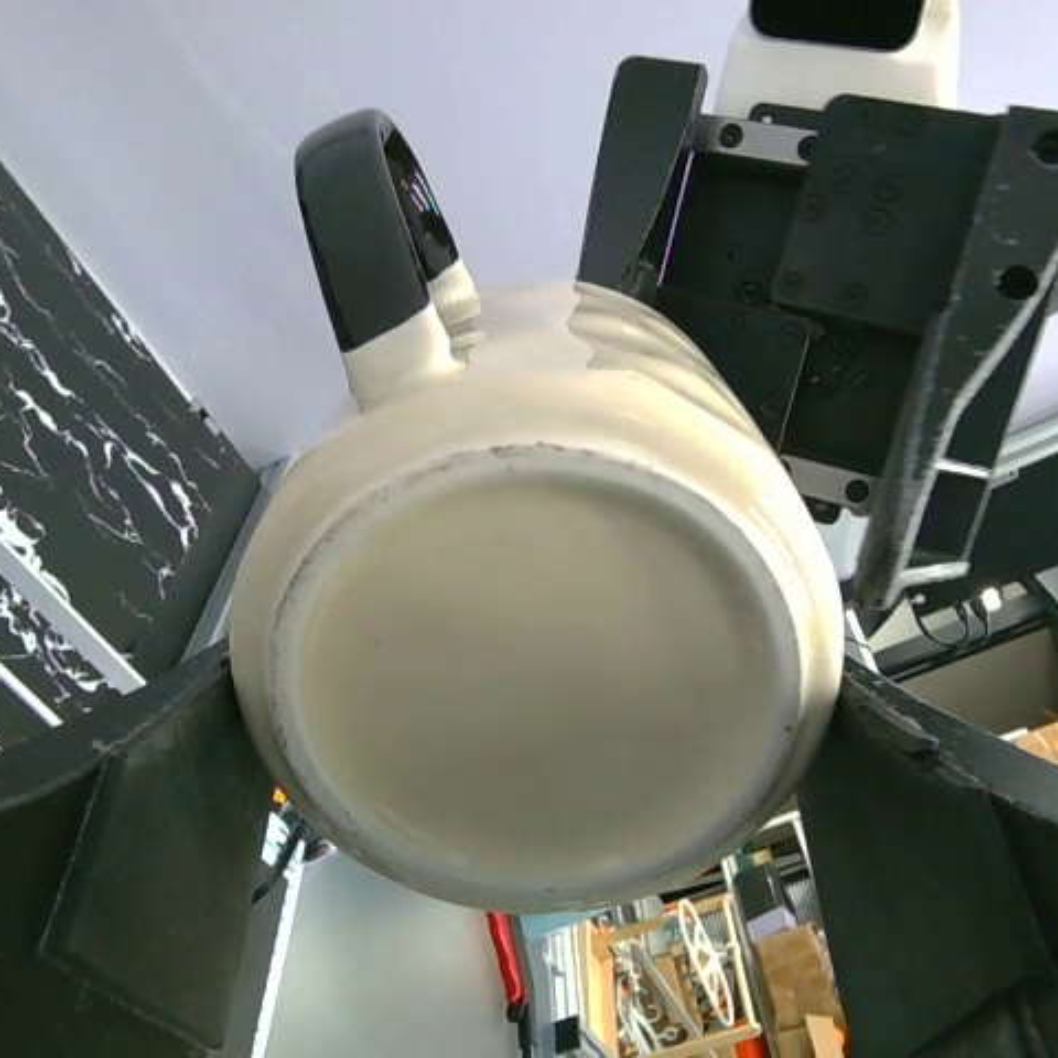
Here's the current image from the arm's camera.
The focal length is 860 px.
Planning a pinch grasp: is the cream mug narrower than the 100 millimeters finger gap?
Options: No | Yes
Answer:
Yes
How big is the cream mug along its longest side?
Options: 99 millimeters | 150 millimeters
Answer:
99 millimeters
